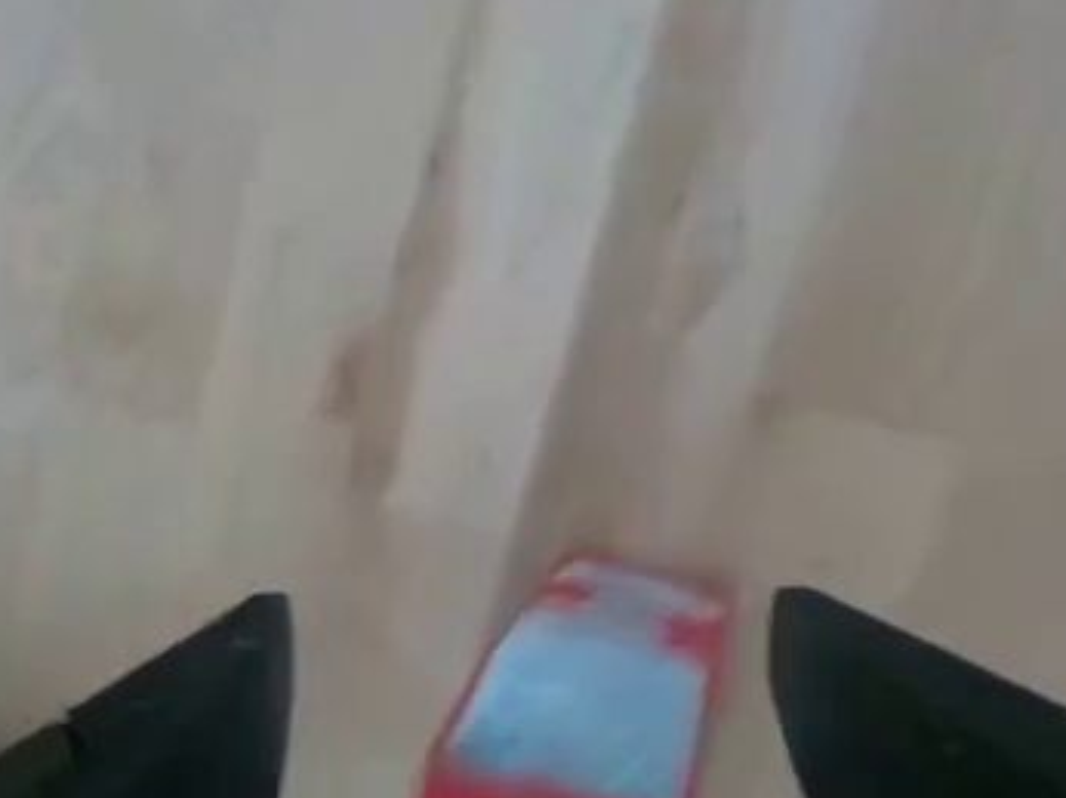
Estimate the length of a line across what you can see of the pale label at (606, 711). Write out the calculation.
Actual size: about 3.7 cm
Endpoints: (478, 682), (700, 733)
Apparent size = sqrt((700 - 478)^2 + (733 - 682)^2) = 228 px
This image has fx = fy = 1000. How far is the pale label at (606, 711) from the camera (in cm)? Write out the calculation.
Depth = focal length * actual size / apparent size = 1000 * 3.7 / 228 = 16.2 cm
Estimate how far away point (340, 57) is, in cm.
25.2
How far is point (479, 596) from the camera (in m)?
0.265
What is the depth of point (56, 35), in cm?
27.4
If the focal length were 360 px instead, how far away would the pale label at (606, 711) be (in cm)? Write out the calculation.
Depth = focal length * actual size / apparent size = 360 * 3.7 / 228 = 5.8 cm
